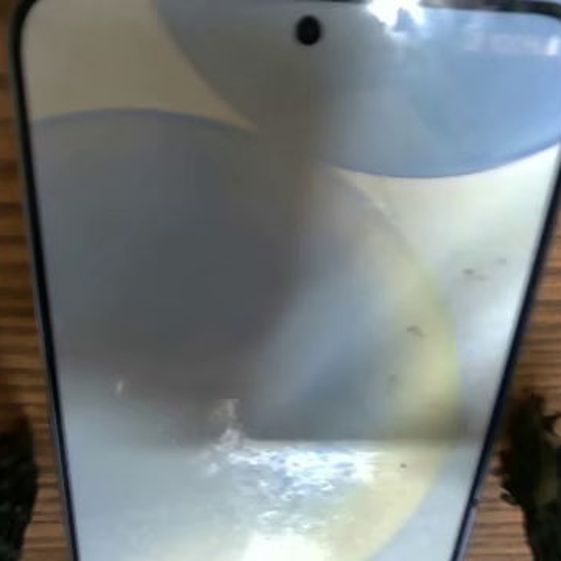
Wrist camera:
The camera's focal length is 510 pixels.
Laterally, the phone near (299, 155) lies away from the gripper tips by 7 mm right.
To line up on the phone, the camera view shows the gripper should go up.
